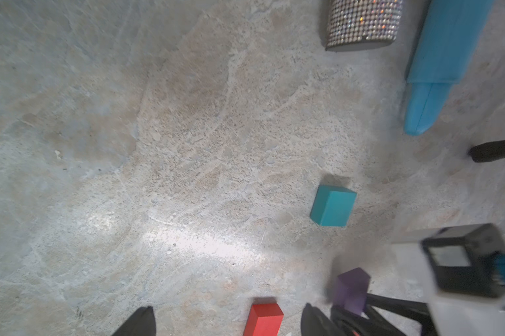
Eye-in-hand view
**2 cm wide hole, the teal block @ 335,198 pass or not**
nope

